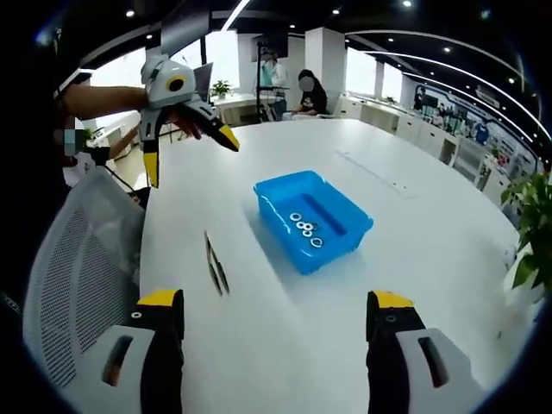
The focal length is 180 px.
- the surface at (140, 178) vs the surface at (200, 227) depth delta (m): 1.654
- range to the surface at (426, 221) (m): 0.304
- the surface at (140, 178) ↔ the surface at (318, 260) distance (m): 2.638
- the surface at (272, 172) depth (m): 0.442
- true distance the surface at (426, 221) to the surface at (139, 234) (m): 0.614
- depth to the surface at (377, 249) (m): 0.259
